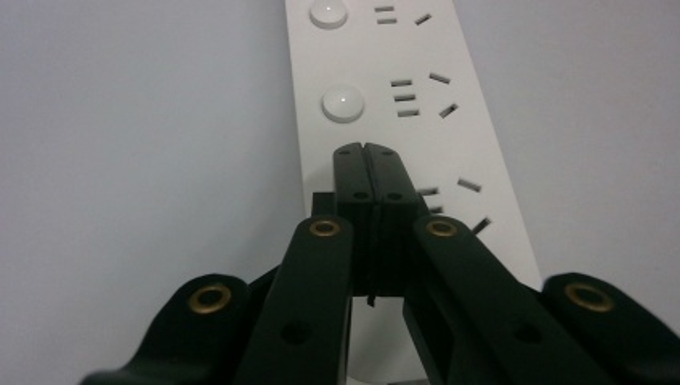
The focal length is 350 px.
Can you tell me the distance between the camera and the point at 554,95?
16.5cm

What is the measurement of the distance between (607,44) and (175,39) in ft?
0.723

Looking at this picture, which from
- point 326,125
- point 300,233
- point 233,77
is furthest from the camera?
point 233,77

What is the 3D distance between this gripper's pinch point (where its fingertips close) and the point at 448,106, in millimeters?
47

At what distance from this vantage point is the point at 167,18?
181 mm

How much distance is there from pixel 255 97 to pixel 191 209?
0.059 m

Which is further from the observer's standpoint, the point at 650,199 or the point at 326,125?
the point at 650,199

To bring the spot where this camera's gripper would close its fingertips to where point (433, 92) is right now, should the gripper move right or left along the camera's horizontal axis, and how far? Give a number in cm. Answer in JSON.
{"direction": "right", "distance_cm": 3.0}

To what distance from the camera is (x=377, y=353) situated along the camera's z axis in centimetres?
8.5

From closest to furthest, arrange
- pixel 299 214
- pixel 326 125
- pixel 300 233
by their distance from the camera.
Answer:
pixel 300 233
pixel 326 125
pixel 299 214

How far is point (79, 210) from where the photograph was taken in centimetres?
14.3

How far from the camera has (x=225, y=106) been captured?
161 mm

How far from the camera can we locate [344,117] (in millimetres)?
121

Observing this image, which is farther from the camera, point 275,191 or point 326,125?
point 275,191

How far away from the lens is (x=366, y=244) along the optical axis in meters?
0.083

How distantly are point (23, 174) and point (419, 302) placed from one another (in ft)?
0.566

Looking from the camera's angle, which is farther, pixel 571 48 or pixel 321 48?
pixel 571 48

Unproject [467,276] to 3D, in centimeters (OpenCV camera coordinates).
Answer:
(2.3, 1.5, 6.3)

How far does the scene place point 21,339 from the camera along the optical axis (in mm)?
125

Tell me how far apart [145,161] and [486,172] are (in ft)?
0.454

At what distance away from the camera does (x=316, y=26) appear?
13.8 centimetres

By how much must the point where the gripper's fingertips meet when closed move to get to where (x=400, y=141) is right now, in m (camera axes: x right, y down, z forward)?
(0.016, -0.013, 0.012)

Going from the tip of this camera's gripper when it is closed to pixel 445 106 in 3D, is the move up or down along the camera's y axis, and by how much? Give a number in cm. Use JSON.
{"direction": "up", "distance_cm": 2.6}

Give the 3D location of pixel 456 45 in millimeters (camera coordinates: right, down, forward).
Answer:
(45, -57, 135)

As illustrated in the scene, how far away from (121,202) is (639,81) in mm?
246

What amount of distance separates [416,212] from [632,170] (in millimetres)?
132

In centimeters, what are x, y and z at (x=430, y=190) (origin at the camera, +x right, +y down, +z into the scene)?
(3.0, -0.1, 11.4)
